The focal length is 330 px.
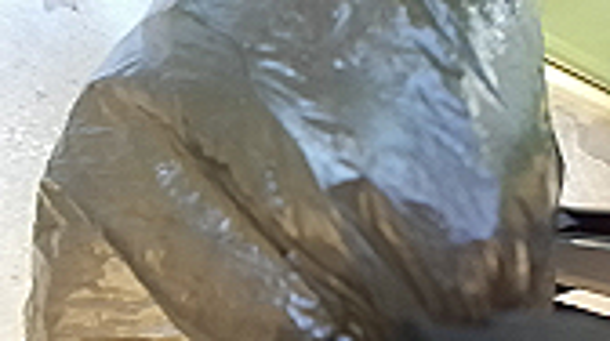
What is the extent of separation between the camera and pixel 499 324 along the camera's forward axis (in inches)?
2.81

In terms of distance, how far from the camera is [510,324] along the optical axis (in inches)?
2.75

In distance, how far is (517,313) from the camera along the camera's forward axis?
0.099 metres
